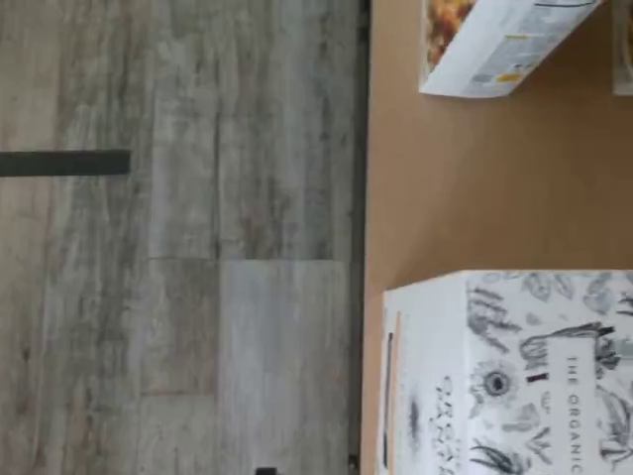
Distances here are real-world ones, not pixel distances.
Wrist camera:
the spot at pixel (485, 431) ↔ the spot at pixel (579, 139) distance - 10.5 inches
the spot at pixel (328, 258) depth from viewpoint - 17.6 inches
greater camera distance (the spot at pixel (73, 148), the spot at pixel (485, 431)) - the spot at pixel (73, 148)
